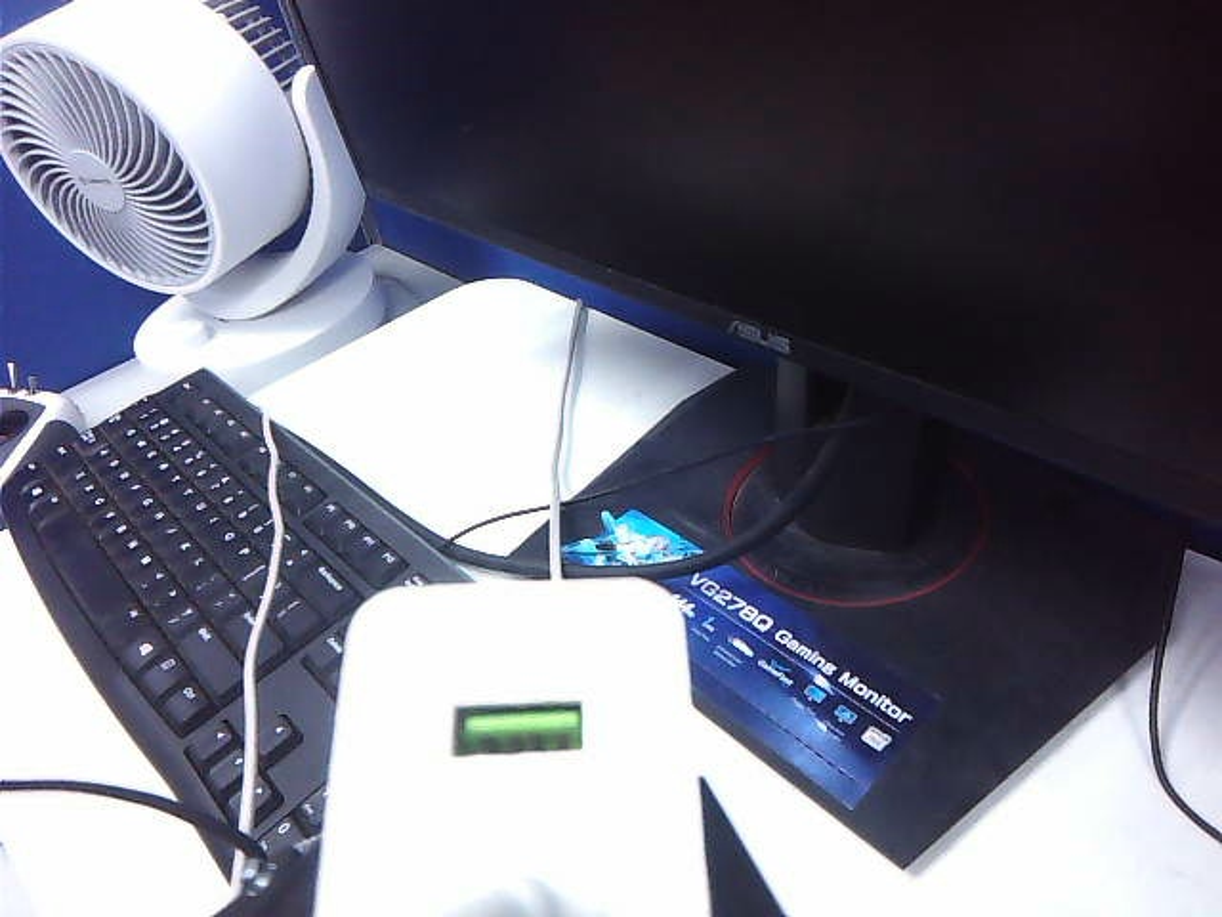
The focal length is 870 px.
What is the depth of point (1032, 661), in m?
0.351
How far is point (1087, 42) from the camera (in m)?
0.188
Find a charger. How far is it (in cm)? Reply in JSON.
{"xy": [506, 736], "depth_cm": 8.2}
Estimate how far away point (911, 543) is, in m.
0.400
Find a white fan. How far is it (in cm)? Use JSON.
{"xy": [172, 172], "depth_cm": 59.1}
